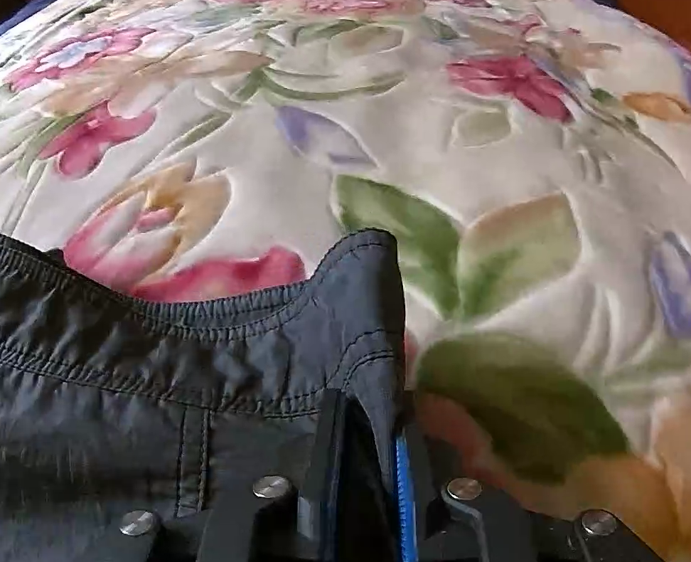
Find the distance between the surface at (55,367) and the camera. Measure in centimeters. 18.5 centimeters
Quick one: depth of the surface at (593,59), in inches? 19.8 inches
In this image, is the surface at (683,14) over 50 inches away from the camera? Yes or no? no
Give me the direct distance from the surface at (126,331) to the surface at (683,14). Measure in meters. 1.145 meters
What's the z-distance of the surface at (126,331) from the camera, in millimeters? 207 millimeters
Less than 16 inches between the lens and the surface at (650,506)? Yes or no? yes
